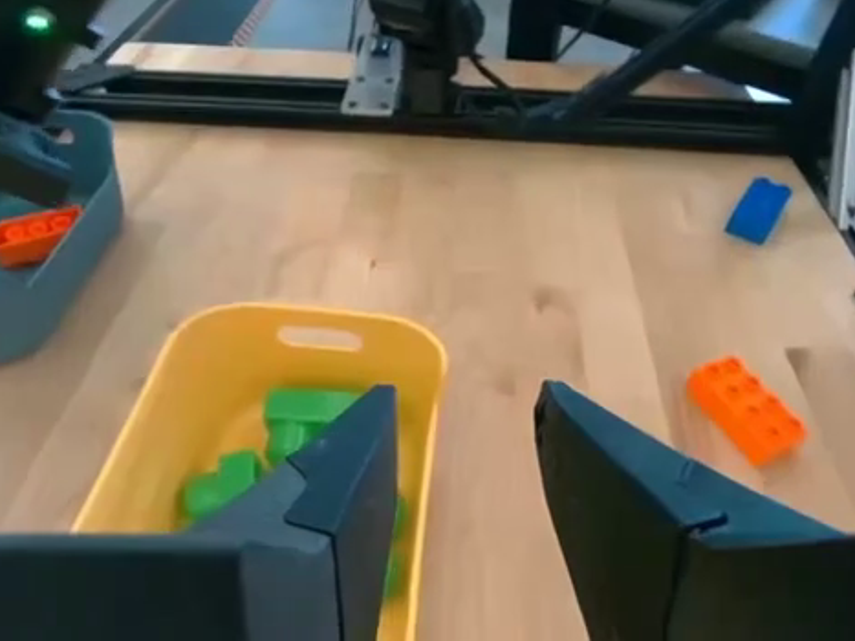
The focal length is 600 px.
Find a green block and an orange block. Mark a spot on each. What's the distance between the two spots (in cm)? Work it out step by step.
Green block: at (218, 486), depth ≈ 30.2 cm
Orange block: at (740, 403), depth ≈ 35.9 cm
Difference in the image plane ≈ 30.1 cm
Depth difference = 35.9 - 30.2 = 5.7 cm
Total distance = √(difference in the image plane² + depth difference²) = √(30.1² + 5.7²) = 30.6 cm
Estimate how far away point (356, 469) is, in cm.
7.3
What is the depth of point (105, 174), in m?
0.472
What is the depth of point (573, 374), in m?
0.397
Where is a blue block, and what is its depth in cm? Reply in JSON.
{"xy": [757, 213], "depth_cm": 49.2}
